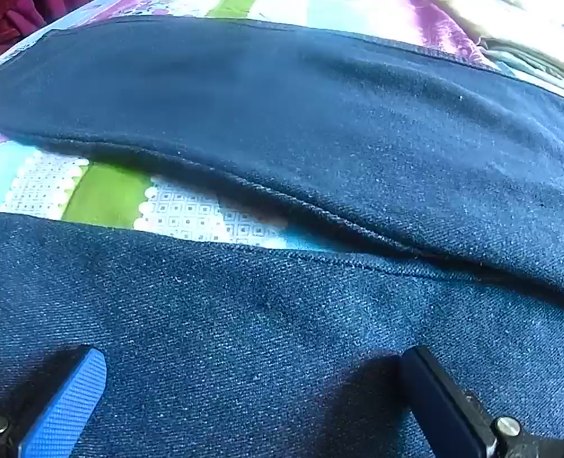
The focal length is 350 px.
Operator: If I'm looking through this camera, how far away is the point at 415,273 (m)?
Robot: about 0.107 meters
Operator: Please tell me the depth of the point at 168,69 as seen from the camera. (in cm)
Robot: about 20.0 centimeters
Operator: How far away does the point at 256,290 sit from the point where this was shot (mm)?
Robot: about 102 millimeters
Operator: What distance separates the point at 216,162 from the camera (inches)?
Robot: about 5.1 inches
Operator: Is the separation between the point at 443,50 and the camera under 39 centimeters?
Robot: yes
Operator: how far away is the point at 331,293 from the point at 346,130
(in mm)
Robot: about 81 millimeters
